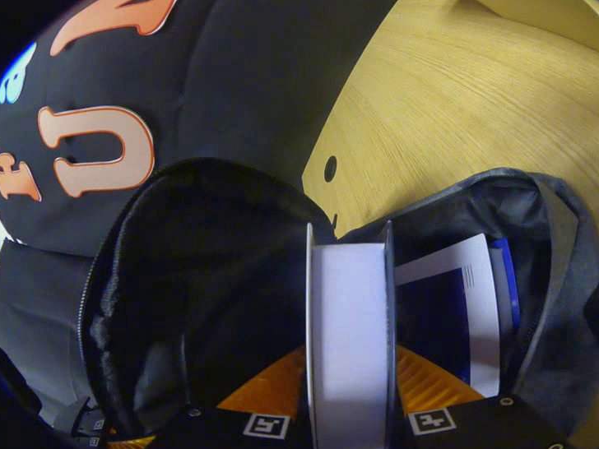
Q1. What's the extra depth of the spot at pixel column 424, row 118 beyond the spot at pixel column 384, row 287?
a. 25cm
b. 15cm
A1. b.

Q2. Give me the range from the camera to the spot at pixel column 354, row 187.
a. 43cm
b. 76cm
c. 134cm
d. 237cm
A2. a.

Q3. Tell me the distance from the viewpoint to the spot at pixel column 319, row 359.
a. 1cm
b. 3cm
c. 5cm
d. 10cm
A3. d.

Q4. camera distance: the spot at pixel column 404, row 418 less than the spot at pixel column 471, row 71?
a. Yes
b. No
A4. a.

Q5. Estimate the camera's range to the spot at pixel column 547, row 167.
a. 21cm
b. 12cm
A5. b.

